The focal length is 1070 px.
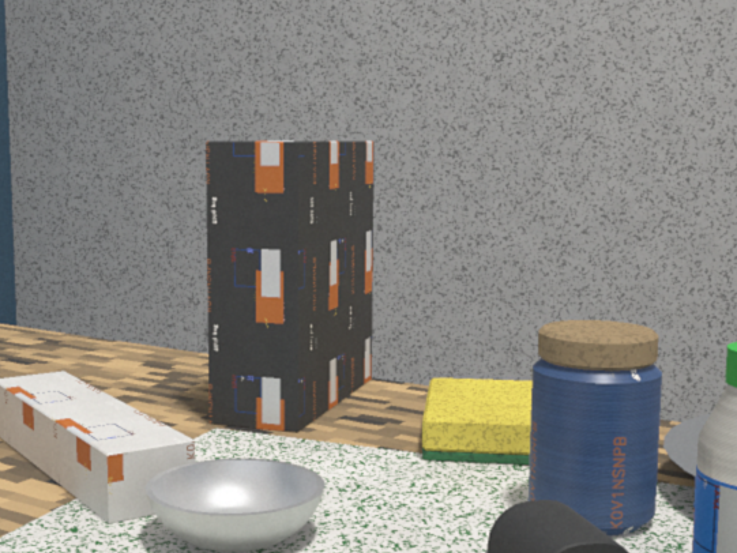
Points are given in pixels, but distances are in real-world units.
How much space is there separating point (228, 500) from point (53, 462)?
0.373ft

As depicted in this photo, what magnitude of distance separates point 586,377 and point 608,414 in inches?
0.77

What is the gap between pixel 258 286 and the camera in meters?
0.68

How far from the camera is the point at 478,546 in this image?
496 millimetres

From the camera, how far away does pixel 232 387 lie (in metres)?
0.69

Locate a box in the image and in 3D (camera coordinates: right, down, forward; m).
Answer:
(288, 278), at (-0.051, 0.001, 0.671)

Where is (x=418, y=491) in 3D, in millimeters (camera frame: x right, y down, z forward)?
(27, 115, 573)

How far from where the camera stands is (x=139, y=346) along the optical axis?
37.71 inches

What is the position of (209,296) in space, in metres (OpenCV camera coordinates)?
(-0.103, 0.013, 0.689)

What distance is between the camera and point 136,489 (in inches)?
20.54

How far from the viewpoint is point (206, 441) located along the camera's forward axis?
2.161 ft

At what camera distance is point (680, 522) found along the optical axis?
53.3 centimetres

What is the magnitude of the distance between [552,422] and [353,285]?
0.961 feet

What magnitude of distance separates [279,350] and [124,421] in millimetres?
136

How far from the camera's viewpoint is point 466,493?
1.870 ft

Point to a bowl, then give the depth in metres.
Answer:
[234, 495], 0.530 metres
